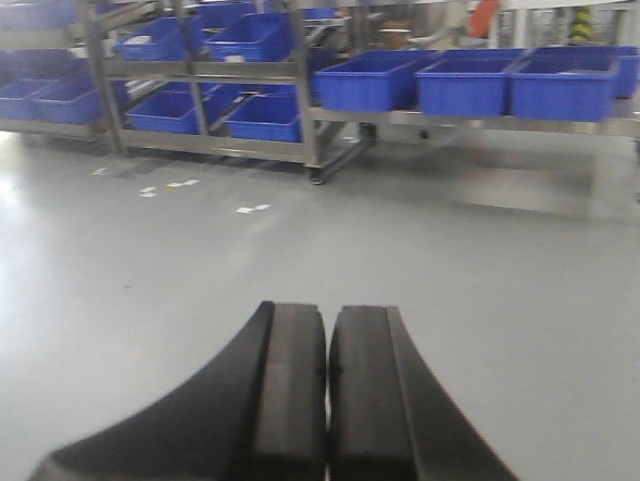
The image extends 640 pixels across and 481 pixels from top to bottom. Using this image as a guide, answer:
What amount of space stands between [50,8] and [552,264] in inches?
111.43

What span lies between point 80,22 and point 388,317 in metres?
3.124

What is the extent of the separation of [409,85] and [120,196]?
5.012 feet

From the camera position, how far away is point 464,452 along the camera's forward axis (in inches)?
2.98

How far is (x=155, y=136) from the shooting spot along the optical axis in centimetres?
290.8

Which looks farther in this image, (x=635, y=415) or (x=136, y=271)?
(x=136, y=271)

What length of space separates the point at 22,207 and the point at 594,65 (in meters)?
2.754

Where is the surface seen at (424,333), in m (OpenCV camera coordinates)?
(0.302, 0.269, 1.587)

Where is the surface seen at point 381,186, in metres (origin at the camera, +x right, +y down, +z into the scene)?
(0.294, -0.257, 2.556)

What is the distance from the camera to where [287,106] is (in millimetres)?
2897

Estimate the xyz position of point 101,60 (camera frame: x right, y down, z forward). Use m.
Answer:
(-1.163, -0.959, 2.827)

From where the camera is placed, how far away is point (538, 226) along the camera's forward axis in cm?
208.4

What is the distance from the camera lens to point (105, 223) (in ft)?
8.044

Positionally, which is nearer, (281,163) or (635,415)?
(635,415)

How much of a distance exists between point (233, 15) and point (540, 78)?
1.890 metres

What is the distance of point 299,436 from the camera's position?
3.37 inches

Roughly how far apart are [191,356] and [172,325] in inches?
6.96

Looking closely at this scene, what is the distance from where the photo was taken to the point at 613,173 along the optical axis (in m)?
2.462

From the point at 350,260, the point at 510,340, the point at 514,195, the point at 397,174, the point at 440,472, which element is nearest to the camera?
the point at 440,472

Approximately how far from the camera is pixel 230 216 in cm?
241.1

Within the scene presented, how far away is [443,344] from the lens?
154.3cm

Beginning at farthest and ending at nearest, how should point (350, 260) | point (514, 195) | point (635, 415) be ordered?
point (514, 195)
point (350, 260)
point (635, 415)

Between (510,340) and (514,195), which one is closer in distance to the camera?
(510,340)
